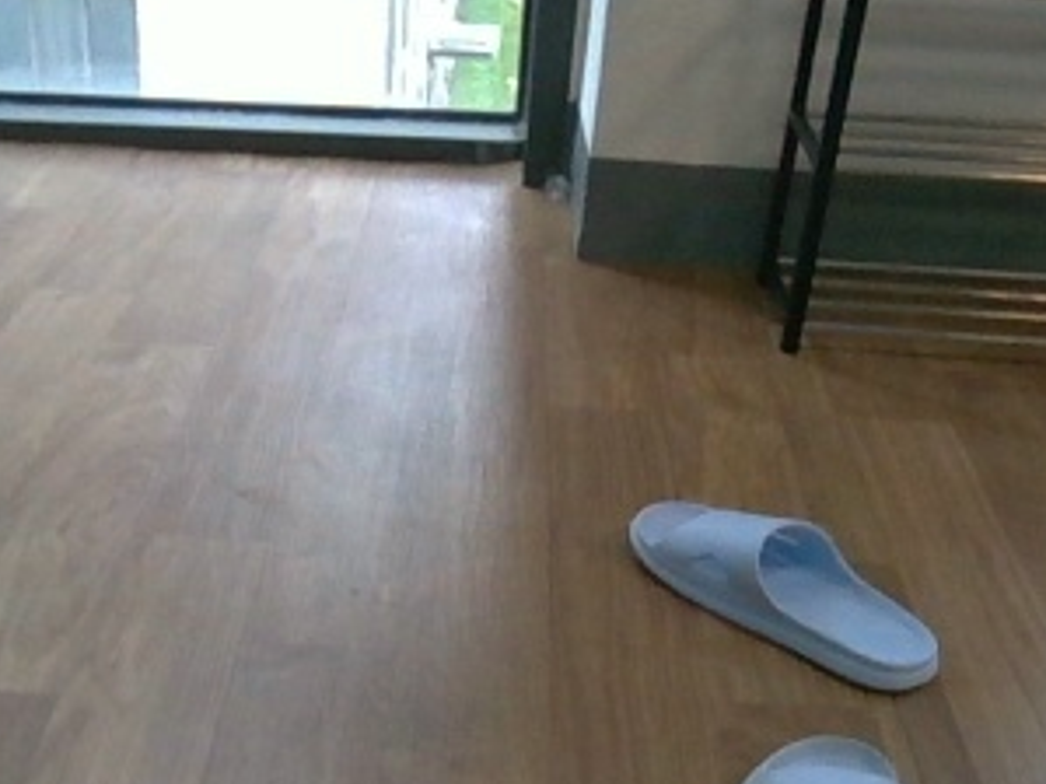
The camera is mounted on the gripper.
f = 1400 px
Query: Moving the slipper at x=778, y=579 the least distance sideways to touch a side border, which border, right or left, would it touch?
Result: Right.
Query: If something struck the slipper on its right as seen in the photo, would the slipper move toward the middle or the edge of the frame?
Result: The middle.
